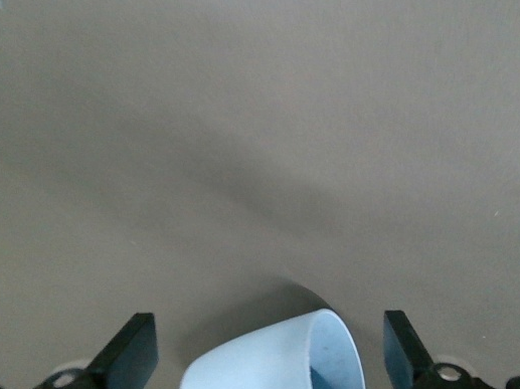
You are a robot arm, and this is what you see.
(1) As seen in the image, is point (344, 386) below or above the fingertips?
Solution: below
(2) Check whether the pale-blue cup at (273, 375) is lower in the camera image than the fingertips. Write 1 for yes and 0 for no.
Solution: 1
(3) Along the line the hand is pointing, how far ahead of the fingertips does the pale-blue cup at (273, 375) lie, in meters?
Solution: 0.02
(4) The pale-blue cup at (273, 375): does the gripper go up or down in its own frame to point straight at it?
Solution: down
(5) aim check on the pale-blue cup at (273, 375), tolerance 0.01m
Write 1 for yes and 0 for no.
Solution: 0
